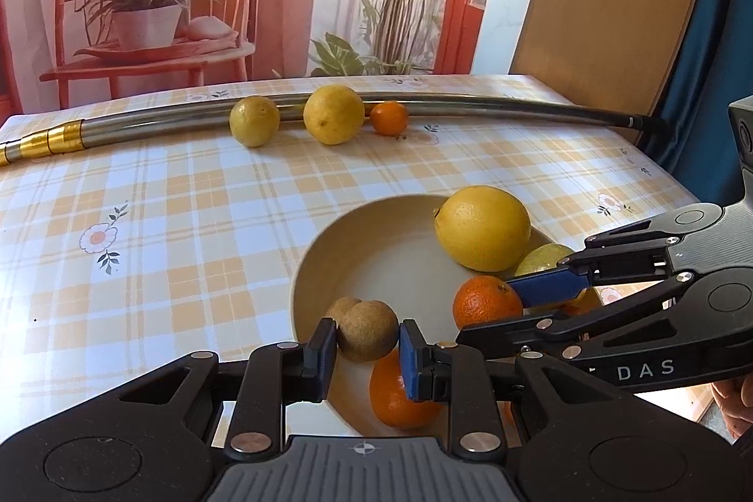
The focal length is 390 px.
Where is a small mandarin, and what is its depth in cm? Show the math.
Pixel: (389, 117)
Edges: (385, 136), (390, 101)
Size in the image = sqrt((390 - 385)**2 + (136 - 101)**2) = 35 px
Physical size ~ 3.6 cm
Distance from the camera = focal length * physical size / size in the image = 390 * 3.6 / 35 = 40.1 cm
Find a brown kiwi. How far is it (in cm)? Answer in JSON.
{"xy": [366, 329], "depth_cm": 14.5}
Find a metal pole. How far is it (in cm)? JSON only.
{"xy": [163, 125], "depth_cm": 32.8}
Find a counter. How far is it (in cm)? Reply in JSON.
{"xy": [163, 216], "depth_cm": 26.2}
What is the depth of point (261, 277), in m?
0.236
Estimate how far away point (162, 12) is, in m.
0.572
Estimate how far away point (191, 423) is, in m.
0.066
